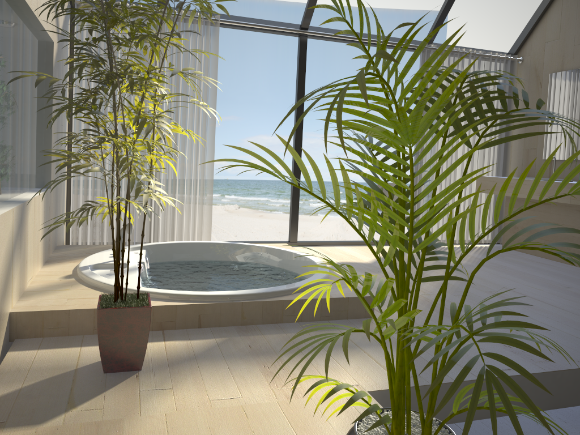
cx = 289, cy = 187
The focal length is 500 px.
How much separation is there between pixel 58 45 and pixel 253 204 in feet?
39.0

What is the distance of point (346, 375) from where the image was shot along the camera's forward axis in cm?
204

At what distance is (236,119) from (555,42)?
10861mm

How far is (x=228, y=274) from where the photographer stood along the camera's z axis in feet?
11.7

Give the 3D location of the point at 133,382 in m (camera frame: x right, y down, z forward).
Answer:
(-0.59, 0.74, 1.89)

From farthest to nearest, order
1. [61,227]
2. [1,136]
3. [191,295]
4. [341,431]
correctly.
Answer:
[61,227], [191,295], [1,136], [341,431]

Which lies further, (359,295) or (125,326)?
(125,326)

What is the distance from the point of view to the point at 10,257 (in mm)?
2226

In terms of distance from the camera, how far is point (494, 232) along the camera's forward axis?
5575mm

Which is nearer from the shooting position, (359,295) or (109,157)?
(359,295)

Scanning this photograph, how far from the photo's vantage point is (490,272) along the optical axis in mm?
4184

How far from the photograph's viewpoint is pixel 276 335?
2468 millimetres

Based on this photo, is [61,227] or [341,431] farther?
[61,227]

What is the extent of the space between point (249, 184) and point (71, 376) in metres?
13.4

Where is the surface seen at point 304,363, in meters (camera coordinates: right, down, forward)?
(0.06, 0.75, 2.14)

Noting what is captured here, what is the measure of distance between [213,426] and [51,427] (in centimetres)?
50

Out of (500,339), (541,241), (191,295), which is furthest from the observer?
(541,241)

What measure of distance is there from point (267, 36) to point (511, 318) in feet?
43.8

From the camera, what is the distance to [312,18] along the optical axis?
15197mm

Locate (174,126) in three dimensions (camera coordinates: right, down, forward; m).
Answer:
(-0.49, -0.26, 2.13)

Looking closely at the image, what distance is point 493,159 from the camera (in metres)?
5.48

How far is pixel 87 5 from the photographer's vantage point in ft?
7.14

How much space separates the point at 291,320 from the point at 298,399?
0.84 meters
